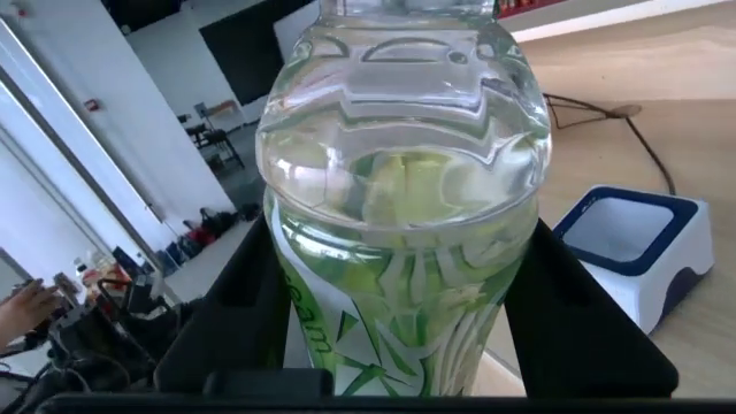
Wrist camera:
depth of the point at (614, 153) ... 518 millimetres
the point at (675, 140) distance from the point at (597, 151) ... 88 millimetres
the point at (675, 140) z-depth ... 484 millimetres
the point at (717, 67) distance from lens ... 514 millimetres
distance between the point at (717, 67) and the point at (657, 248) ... 419 millimetres
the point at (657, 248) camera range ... 278 millimetres
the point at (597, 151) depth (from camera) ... 541 millimetres
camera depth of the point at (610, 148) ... 534 millimetres
